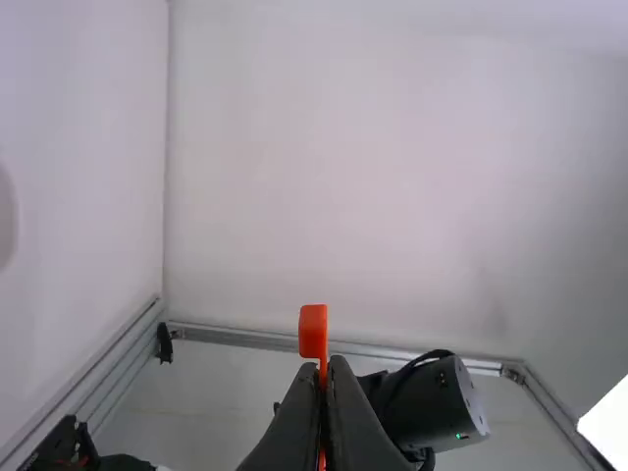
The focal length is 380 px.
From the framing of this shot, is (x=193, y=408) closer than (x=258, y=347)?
Yes

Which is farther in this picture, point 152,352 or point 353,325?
point 353,325

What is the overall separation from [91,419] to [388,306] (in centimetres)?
69.2

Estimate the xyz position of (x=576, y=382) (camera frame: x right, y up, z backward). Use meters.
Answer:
(0.722, -0.407, -1.078)

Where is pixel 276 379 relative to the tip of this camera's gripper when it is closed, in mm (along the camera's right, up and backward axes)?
(-111, -301, -821)

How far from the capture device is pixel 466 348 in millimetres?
1054

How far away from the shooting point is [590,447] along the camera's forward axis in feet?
2.66

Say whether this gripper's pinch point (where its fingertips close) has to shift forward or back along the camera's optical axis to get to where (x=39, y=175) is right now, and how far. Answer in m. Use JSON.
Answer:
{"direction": "forward", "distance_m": 0.409}

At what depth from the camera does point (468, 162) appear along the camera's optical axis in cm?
92.1

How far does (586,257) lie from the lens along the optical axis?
98.2 cm

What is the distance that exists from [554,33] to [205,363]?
1.11m

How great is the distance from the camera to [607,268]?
3.246ft

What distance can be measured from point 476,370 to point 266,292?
0.61 metres

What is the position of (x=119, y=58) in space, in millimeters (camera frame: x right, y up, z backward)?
(-355, 316, -662)

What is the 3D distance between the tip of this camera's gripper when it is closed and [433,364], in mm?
203

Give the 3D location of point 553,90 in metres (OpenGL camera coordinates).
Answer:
(0.537, 0.344, -0.880)

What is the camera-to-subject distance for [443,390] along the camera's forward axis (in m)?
0.26

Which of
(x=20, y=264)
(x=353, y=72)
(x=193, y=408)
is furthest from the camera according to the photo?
(x=353, y=72)

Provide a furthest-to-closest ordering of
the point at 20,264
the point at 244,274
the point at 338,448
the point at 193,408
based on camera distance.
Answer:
the point at 244,274, the point at 193,408, the point at 20,264, the point at 338,448

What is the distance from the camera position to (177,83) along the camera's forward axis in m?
0.88

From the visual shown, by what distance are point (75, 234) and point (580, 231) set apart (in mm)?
1107

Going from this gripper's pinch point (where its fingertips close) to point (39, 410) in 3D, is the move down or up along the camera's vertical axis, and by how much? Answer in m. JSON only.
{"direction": "down", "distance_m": 0.218}

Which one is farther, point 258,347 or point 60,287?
point 258,347

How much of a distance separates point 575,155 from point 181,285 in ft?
3.40

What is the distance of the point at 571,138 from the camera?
908mm

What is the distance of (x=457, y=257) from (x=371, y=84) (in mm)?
477

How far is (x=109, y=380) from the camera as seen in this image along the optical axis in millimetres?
706
